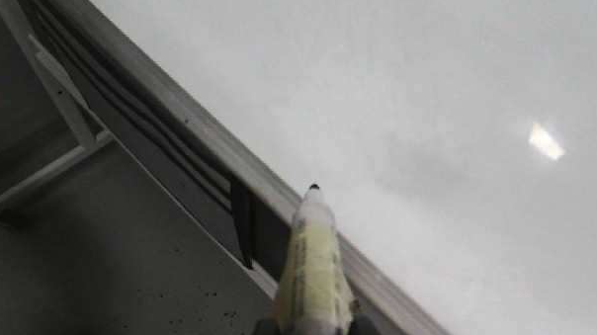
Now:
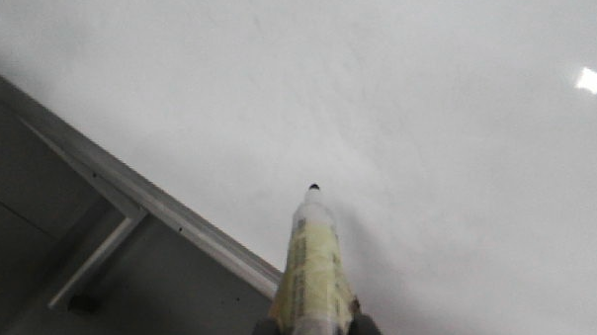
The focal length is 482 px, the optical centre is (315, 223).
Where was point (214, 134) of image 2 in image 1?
[245, 38]
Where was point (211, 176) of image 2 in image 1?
[230, 77]
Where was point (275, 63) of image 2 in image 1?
out of view
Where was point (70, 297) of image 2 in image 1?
[1, 211]
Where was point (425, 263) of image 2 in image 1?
[410, 182]
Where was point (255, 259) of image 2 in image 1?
[254, 161]
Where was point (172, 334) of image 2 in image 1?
[102, 270]
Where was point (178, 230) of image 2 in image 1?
[184, 123]
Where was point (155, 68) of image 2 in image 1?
out of view
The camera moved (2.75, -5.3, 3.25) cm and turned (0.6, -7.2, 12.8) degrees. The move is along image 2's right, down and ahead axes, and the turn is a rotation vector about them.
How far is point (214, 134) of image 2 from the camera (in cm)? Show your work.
Same point in image 1: (245, 38)
Lens distortion: small
Without the rotation = (245, 38) rotated by (-0.6, 7.2, -12.8) degrees = (268, 60)
Disparity in y = 60 - 134 = -74 px
Pixels from centre = 60 - 223 = -163 px
Depth = (focal length * move down - pixels from centre * move ahead) / disparity = (482 * (-5.3) - (-163) * 3.25) / (-74) = (-2554.6 - (-529.75)) / (-74) = -2024.85 / (-74) = 27.4 cm
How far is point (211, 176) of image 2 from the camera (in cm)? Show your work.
Same point in image 1: (230, 77)
Lens distortion: small
Without the rotation = (230, 77) rotated by (-0.6, 7.2, -12.8) degrees = (262, 100)
Disparity in y = 100 - 176 = -76 px
Pixels from centre = 100 - 223 = -123 px
Depth = (focal length * move down - pixels from centre * move ahead) / disparity = (482 * (-5.3) - (-123) * 3.25) / (-76) = (-2554.6 - (-399.75)) / (-76) = -2154.85 / (-76) = 28.4 cm
